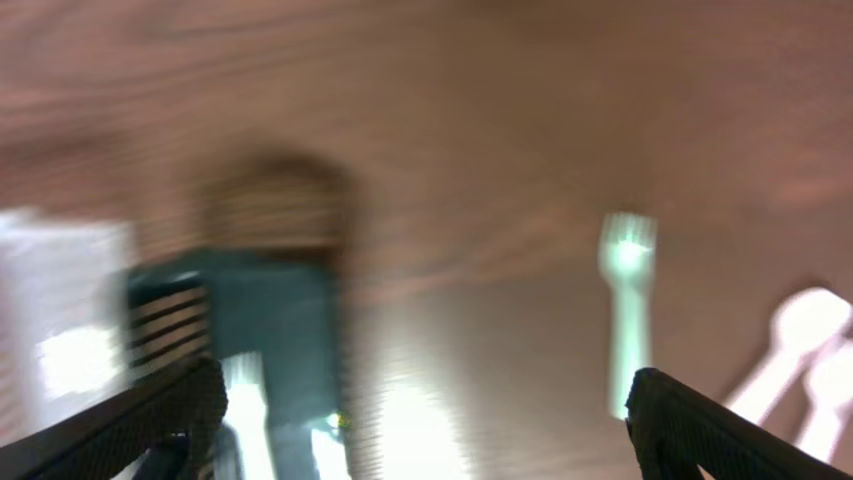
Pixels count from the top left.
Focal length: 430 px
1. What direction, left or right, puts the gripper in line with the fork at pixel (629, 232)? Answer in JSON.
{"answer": "right"}
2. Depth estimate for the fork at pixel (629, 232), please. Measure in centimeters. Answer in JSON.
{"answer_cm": 32.3}
